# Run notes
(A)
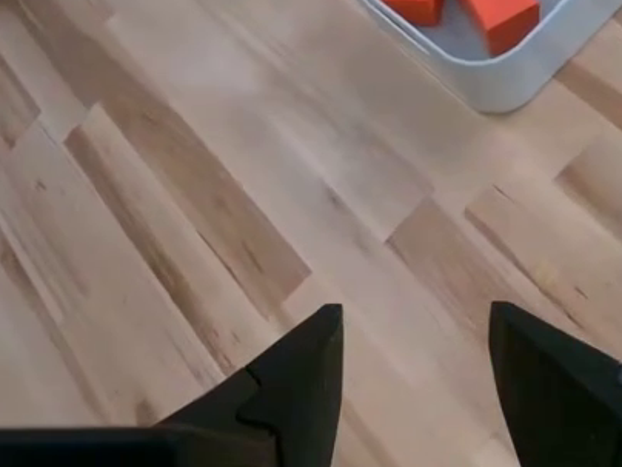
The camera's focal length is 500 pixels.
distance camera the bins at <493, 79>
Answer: approximately 0.225 m
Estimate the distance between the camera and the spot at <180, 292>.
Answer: approximately 0.354 m
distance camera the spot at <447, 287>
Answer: approximately 0.276 m
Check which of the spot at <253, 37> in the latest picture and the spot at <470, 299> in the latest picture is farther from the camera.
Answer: the spot at <253, 37> in the latest picture
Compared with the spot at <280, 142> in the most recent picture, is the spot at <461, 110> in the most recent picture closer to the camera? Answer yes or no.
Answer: yes
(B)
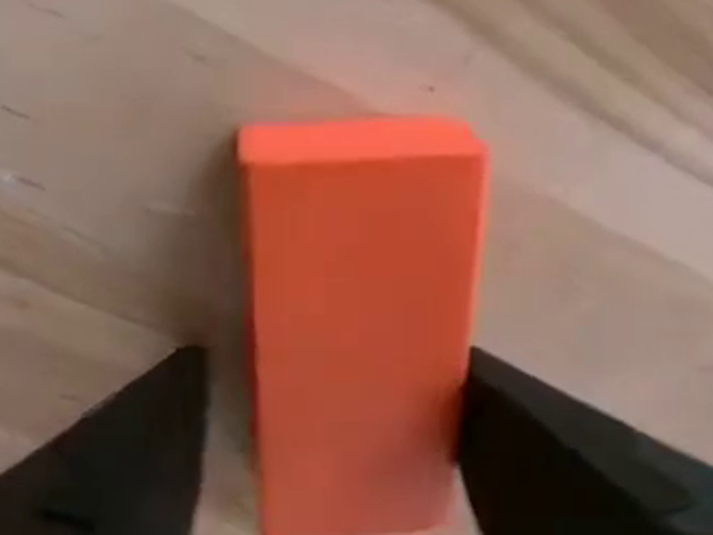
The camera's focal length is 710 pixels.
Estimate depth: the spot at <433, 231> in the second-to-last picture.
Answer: approximately 0.285 m
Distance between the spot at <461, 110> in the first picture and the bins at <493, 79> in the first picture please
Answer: approximately 0.064 m
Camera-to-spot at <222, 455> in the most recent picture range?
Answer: approximately 0.114 m
